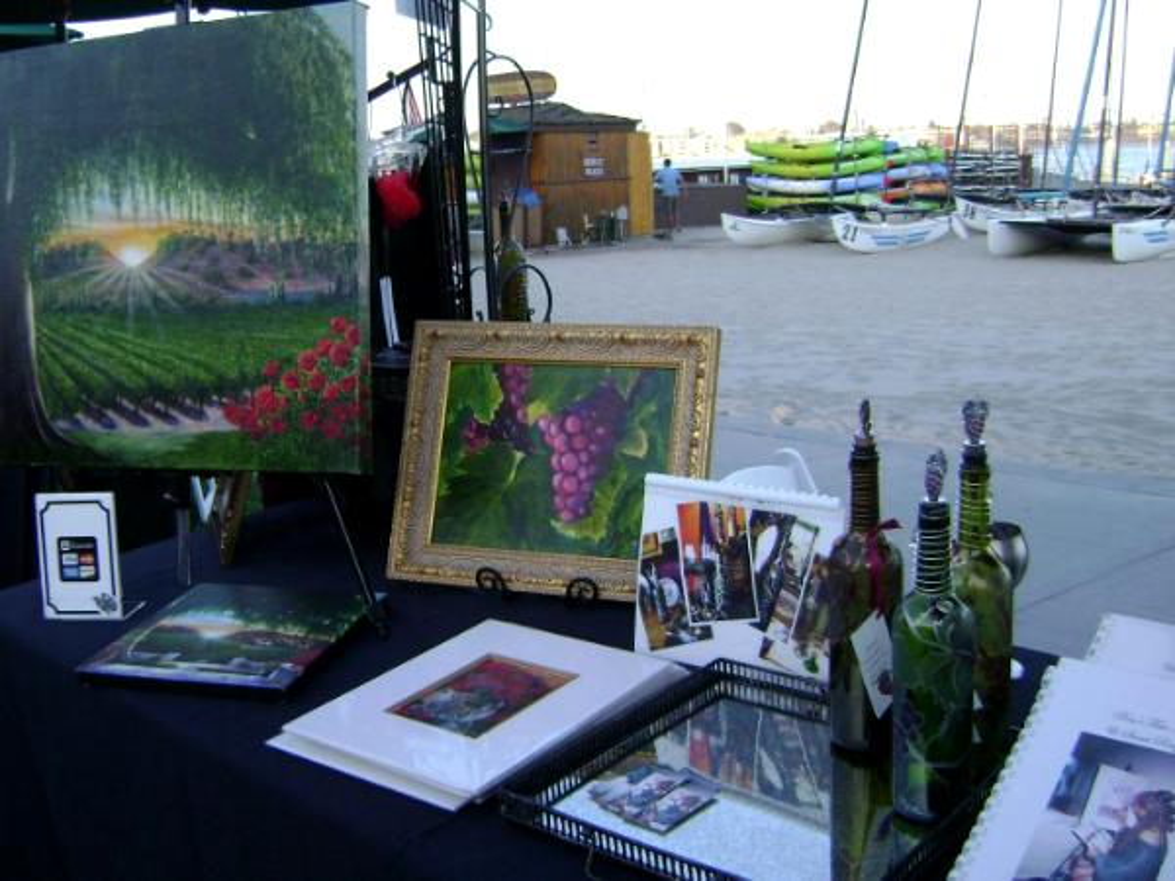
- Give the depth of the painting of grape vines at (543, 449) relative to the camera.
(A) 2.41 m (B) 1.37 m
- (A) 2.41 m
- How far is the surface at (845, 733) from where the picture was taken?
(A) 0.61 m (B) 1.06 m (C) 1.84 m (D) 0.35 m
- (C) 1.84 m
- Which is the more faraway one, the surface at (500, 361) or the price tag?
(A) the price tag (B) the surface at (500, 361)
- (B) the surface at (500, 361)
